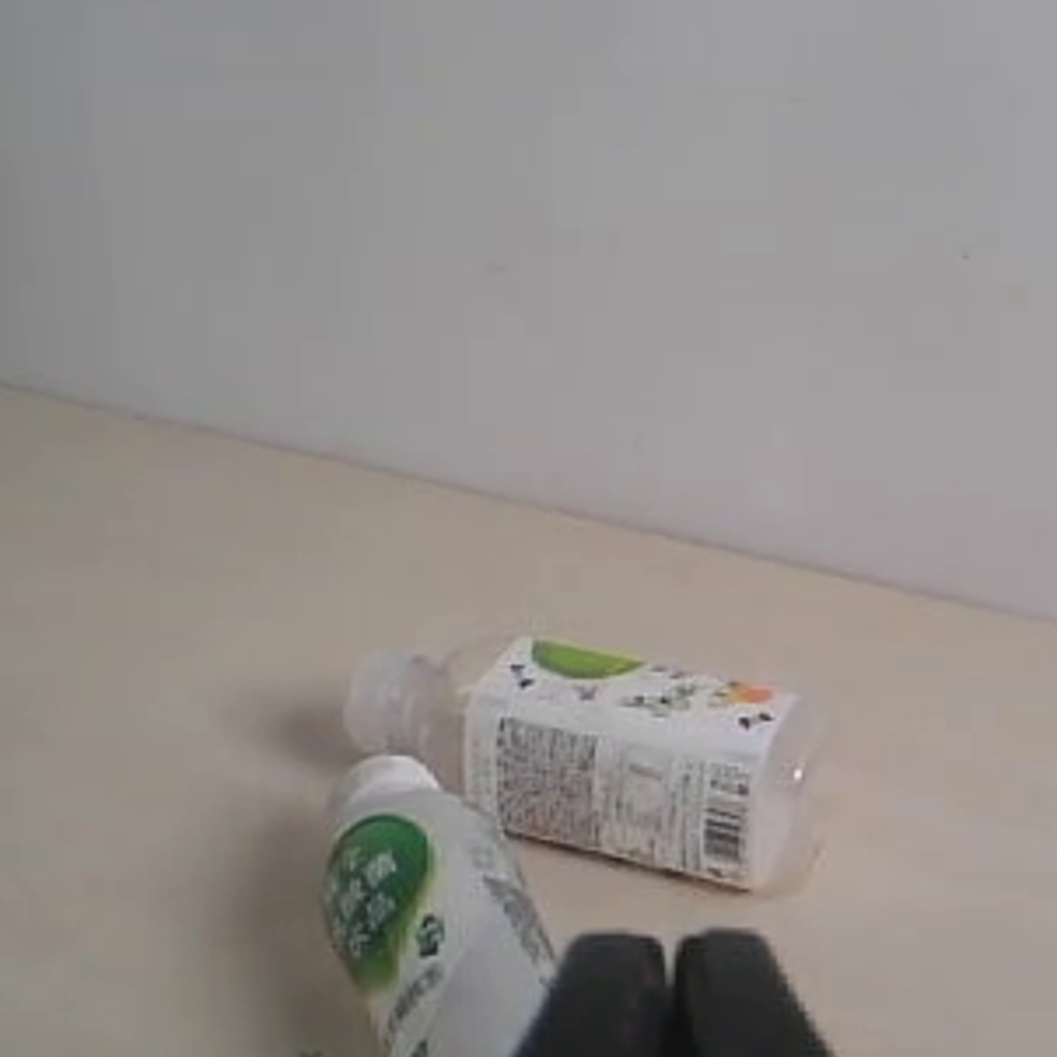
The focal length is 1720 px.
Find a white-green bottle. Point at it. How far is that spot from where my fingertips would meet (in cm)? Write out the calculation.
Where the fingertips would meet: pixel (651, 1038), depth ≈ 12.0 cm
White-green bottle: pixel (428, 908), depth ≈ 51.9 cm
Forward = object depth − fingertip depth = 51.9 − 12.0 = 39.9 cm
Right of the fingertips ≈ -6.9 cm
Down from the fingertips ≈ 6.7 cm
Total distance = √(forward² + right² + down²) = √(39.9² + (-6.9)² + 6.7²) = 41.0 cm
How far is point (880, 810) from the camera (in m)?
0.68
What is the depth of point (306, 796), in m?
0.68
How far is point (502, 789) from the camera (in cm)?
63.4
